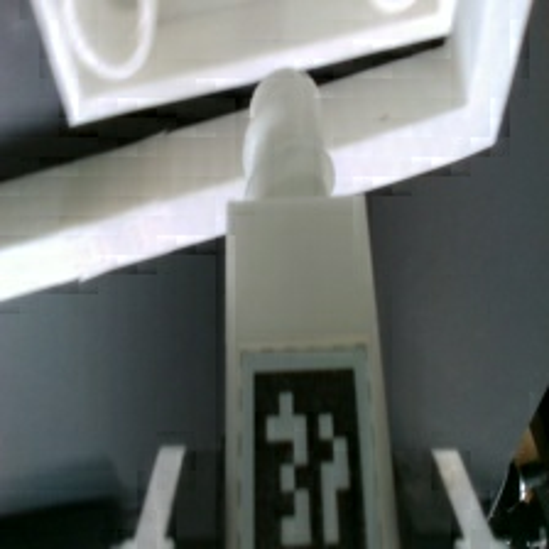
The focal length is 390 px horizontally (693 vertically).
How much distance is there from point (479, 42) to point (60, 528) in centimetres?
42.0

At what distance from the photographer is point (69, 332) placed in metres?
0.274

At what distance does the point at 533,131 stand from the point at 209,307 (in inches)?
8.70

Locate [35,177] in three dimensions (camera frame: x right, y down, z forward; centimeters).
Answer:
(-13.2, -2.8, 21.1)

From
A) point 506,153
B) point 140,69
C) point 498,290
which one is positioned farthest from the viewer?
point 498,290

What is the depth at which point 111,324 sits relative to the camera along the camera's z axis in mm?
275

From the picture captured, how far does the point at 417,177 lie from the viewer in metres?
0.247

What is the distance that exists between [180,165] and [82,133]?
0.054 m

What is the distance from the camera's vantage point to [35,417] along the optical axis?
0.314 m

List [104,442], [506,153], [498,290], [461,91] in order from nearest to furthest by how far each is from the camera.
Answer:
[461,91] < [506,153] < [498,290] < [104,442]

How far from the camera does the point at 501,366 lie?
36.5 cm

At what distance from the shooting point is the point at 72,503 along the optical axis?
38.7 cm

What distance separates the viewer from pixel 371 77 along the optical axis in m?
0.205

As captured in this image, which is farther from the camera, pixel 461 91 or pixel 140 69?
pixel 461 91

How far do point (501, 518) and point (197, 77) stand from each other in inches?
23.67

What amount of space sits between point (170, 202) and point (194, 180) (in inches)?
0.54

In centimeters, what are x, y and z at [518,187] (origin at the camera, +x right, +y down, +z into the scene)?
(16.1, -3.1, 26.1)

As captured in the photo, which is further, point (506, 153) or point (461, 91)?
point (506, 153)

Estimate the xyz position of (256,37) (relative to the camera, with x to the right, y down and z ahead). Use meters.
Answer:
(-0.010, -0.058, 0.172)

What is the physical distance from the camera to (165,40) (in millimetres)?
175

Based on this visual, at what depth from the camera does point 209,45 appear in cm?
17.2

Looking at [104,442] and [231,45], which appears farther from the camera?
[104,442]

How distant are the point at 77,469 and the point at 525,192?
0.389 metres
